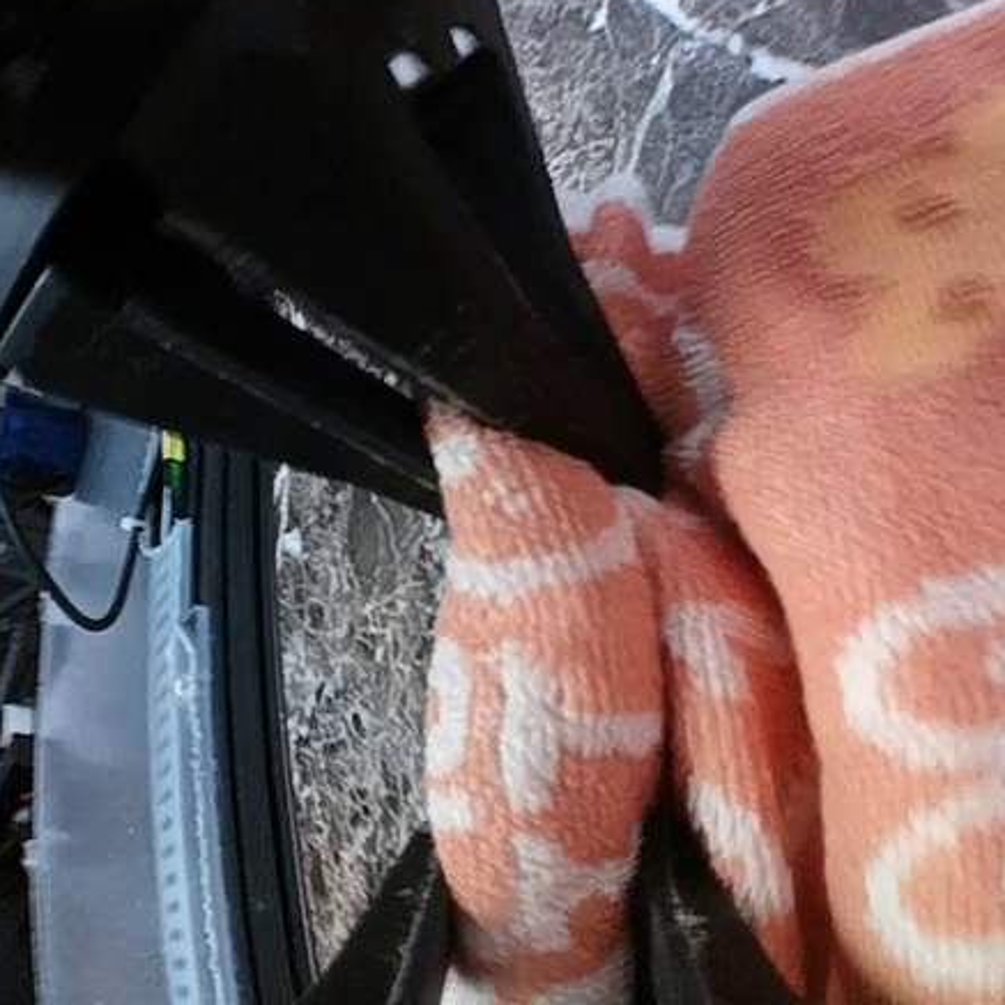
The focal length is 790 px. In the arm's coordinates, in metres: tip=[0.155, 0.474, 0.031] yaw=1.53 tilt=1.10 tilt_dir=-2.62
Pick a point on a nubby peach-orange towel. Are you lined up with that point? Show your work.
Nubby peach-orange towel: at (948, 624)
Where the gripper would land if it went straight down: (549, 854)
Error right in the picture ≈ 0.054 m
Error up in the picture ≈ 0.022 m
Picture right, in the arm's axes = (cos(yaw), sin(yaw)) = (cos(1.53), sin(1.53)) = (0.041, 0.999)
Picture up, in the arm's axes = (-sin(yaw), cos(yaw)) = (-0.999, 0.041)
Move = error right × picture right + error up × picture up = 0.054 × (0.041, 0.999) + 0.022 × (-0.999, 0.041) = (-0.020, 0.055) m
New position = tip + move = (0.155, 0.474) + (-0.020, 0.055) = (0.135, 0.529) m
Length of the move = √((-0.020)² + 0.055²) = 0.059 m
Lined up (within 0.02 m)? 0.059 ≥ 0.02, so no
